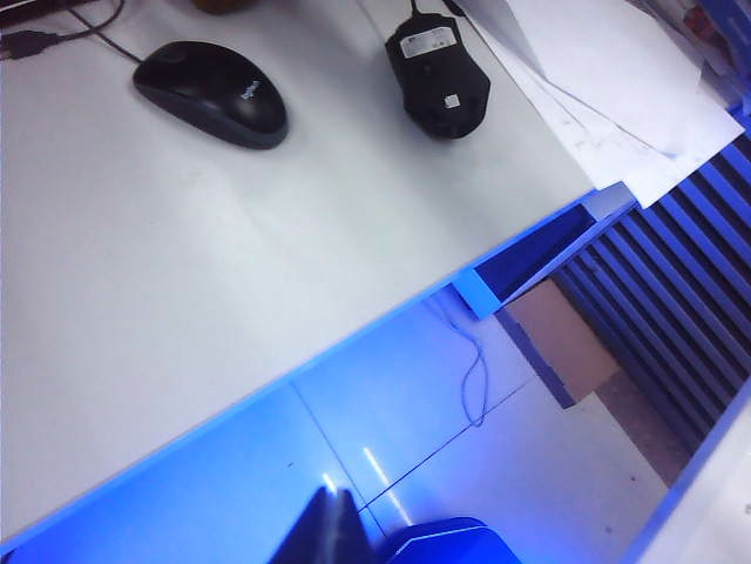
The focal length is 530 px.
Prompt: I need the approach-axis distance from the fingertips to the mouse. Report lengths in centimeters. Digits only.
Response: 39

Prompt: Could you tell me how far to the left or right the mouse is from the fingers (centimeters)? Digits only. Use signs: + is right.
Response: 5

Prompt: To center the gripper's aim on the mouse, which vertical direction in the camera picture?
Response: up

